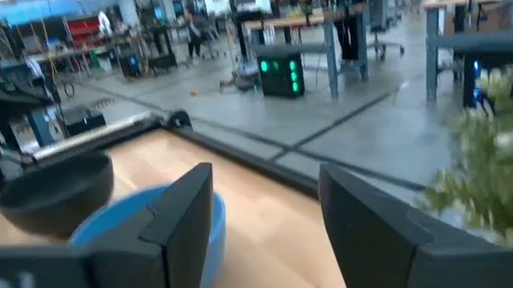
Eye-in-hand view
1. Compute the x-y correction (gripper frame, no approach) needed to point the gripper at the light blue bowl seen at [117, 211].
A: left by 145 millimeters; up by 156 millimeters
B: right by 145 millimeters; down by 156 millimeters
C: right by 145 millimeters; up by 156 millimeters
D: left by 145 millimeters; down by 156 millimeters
D
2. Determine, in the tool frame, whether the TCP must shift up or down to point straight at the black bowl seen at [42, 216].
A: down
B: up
A
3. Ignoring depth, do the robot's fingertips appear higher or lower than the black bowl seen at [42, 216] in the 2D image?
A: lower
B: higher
B
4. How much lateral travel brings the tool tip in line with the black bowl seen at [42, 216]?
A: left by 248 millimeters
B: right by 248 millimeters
A
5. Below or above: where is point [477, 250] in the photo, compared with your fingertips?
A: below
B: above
A
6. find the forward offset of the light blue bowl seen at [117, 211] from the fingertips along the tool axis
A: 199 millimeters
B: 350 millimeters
A
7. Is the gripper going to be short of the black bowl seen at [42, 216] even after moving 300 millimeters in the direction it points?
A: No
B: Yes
A
